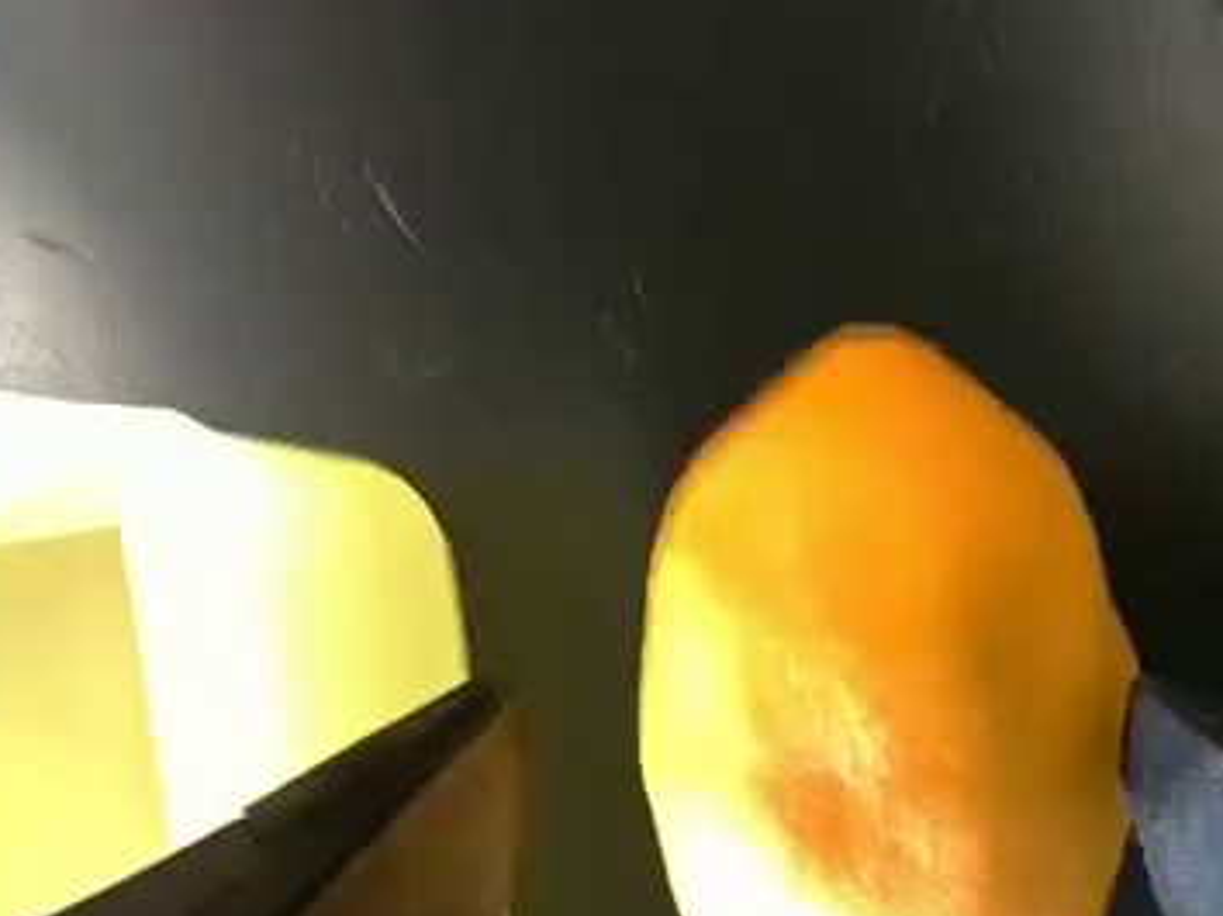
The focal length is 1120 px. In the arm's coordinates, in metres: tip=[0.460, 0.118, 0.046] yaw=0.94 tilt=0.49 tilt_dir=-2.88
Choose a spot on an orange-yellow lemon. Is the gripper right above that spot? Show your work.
Orange-yellow lemon: pixel (889, 689)
Spot straight below the gripper: (839, 734)
Gap right in the picture ≈ 0.005 m
Gap up in the picture ≈ 0.005 m
Picture right, in the arm's axes = (cos(yaw), sin(yaw)) = (cos(0.94), sin(0.94)) = (0.590, 0.808)
Picture up, in the arm's axes = (-sin(yaw), cos(yaw)) = (-0.808, 0.590)
Move = gap right × picture right + gap up × picture up = 0.005 × (0.590, 0.808) + 0.005 × (-0.808, 0.590) = (-0.001, 0.007) m
Target = tip + move = (0.460, 0.118) + (-0.001, 0.007) = (0.459, 0.125) m
Length of the move = √((-0.001)² + 0.007²) = 0.007 m
Lined up (within 0.02 m)? 0.007 < 0.02, so yes
